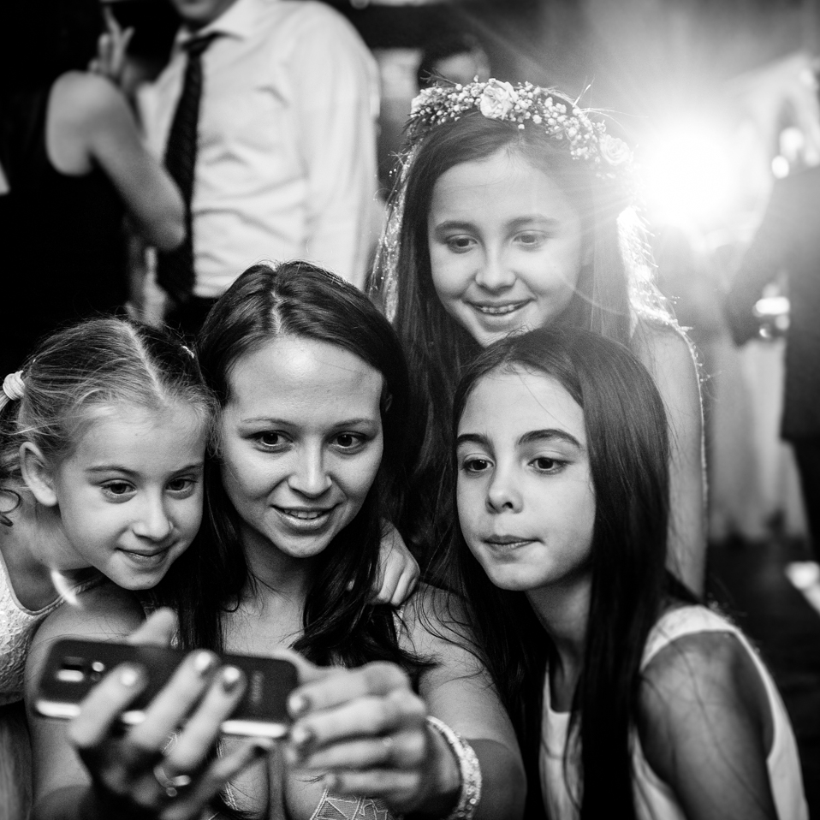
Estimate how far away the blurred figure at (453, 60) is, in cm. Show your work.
Edges: (417, 70), (489, 69)
Physical span ≈ 21.4 cm
Span in pixels = √((489 - 417)² + (70 - 69)²) = 72 px
Focal length ≈ 1100 px
Depth = focal length × physical span / span in pixels = 1100 × 21.4 / 72 = 326.9 cm
